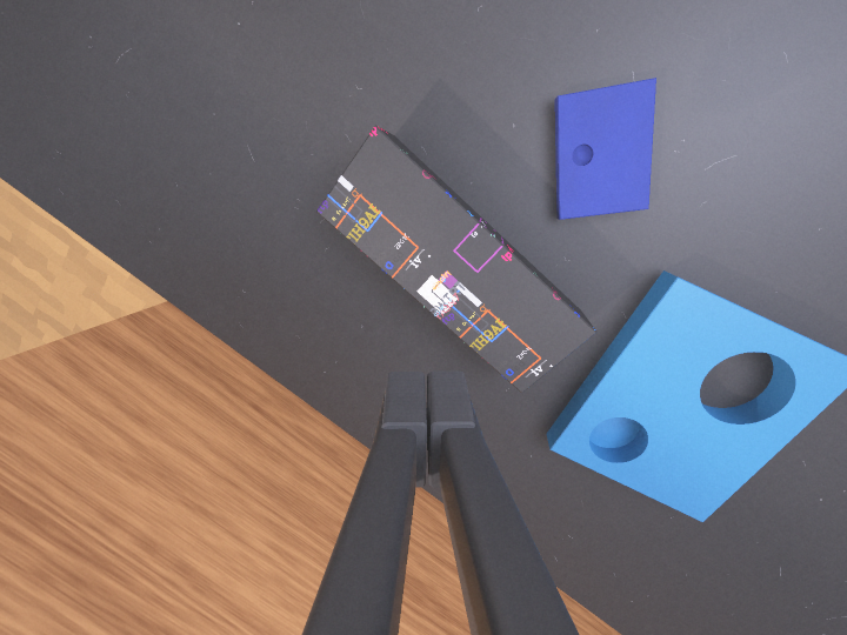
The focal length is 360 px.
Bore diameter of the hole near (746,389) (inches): 1.9
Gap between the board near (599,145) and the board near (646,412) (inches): 1.5
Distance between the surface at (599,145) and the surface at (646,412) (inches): 6.3
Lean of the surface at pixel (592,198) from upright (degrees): 90
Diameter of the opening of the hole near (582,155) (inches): 0.4
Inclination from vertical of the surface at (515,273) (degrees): 90
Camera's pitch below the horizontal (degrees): 68
